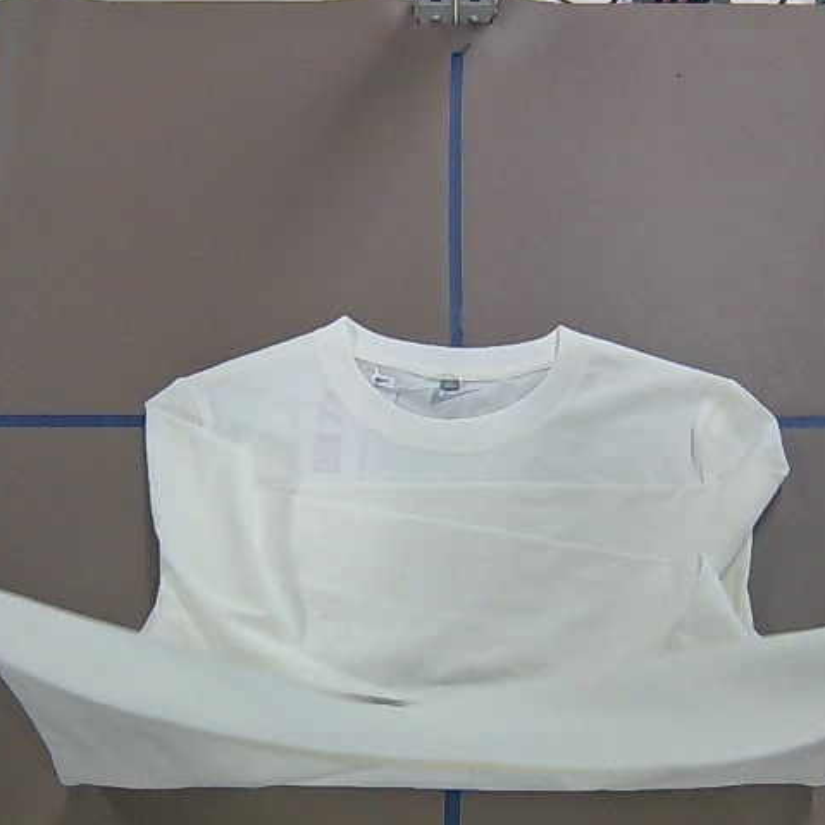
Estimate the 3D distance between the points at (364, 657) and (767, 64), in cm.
61.9
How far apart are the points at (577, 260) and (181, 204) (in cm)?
32.3
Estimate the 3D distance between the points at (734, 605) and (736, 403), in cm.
16.3
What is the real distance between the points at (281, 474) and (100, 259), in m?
0.240
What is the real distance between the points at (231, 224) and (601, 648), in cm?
45.4
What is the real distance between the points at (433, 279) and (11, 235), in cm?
33.3
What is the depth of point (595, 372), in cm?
90.6
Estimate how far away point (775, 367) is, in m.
0.917
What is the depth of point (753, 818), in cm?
79.5
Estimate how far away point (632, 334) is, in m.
0.930
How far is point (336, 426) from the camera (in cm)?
89.1
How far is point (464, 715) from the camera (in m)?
0.642
